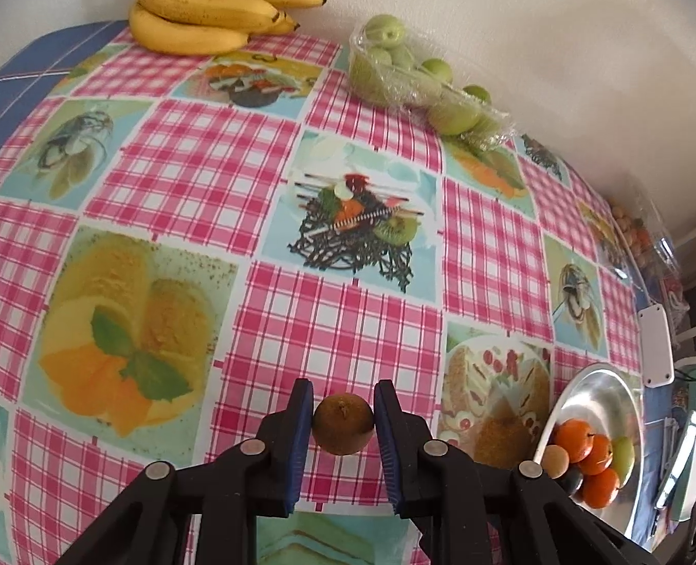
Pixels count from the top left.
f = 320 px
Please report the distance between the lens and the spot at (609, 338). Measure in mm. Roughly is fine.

268 mm

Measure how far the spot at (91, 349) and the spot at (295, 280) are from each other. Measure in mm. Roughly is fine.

124 mm

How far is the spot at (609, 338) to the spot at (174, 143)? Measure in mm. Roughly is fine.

463 mm

